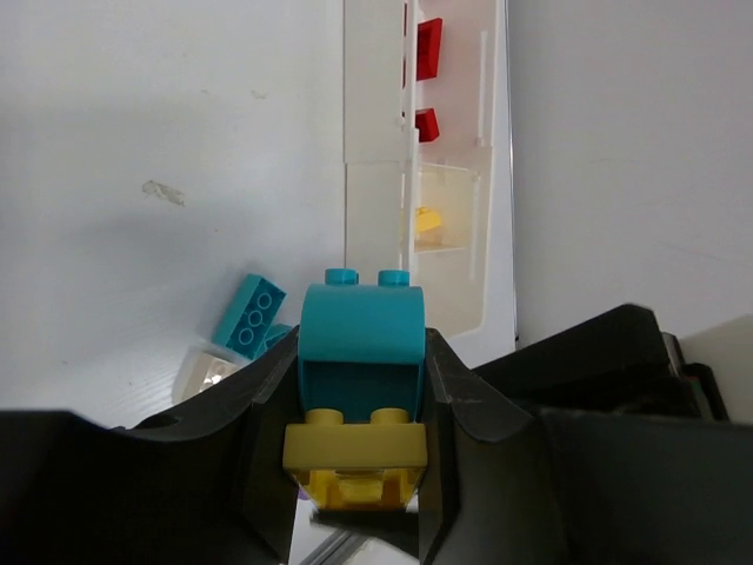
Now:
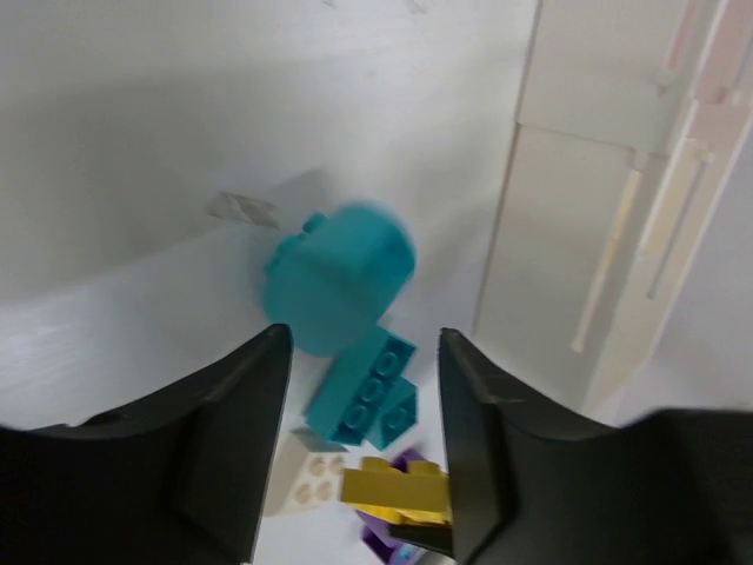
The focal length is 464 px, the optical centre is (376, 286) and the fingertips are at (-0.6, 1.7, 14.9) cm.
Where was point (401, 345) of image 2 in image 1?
[276, 291]
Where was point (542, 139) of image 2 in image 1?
[359, 169]
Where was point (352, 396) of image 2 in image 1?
[239, 320]
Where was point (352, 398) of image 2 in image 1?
[239, 318]
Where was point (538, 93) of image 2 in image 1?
[352, 143]
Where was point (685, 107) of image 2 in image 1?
[412, 134]
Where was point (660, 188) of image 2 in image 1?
[413, 178]
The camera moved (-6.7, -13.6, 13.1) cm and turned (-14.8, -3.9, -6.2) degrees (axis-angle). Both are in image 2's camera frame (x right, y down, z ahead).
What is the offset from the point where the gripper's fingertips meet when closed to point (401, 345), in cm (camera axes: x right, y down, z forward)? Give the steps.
Match in image 1: (276, 291)
Lens distortion: small
Corrected for the turn = (276, 291) rotated by (14.8, 3.9, 6.2) degrees = (313, 160)
Shift in y = 160 - 345 = -185 px
Pixels from centre = 160 - 286 = -126 px
Depth = (focal length * move down - pixels from centre * move ahead) / shift = (464 * (-13.6) - (-126) * 13.1) / (-185) = (-6310.4 - (-1650.6)) / (-185) = -4659.8 / (-185) = 25.2 cm
Right of the camera = (x - centre x) * depth / focal length = (401 - 376) * 25.2 / 464 = 1.4 cm
Down from the camera = (y - centre y) * depth / focal length = (345 - 286) * 25.2 / 464 = 3.2 cm
From the fingertips = (right, down, depth) - fingertips = (1.4, 3.2, 25.2) - (-0.6, 1.7, 14.9) = (2.0, 1.5, 10.3) cm
Is that point where the fingertips would close? no
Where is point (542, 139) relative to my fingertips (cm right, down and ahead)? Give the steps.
Match in image 1: (359, 169)
Lens distortion: small
Corrected for the turn = (359, 169) rotated by (14.8, 3.9, 6.2) degrees = (412, 30)
Shift in x = 412 - 542 = -130 px
Pixels from centre = 412 - 376 = 36 px
Depth = (focal length * move right - pixels from centre * move ahead) / shift = (464 * (-6.7) - 36 * 13.1) / (-130) = (-3108.8 - 471.6) / (-130) = -3580.4 / (-130) = 27.5 cm
Right of the camera: about 10.0 cm
Down from the camera: about -8.8 cm
From the fingertips = (right, down, depth) - fingertips = (10.0, -8.8, 27.5) - (-0.6, 1.7, 14.9) = (10.6, -10.5, 12.6) cm
Is that point where the fingertips would close? no
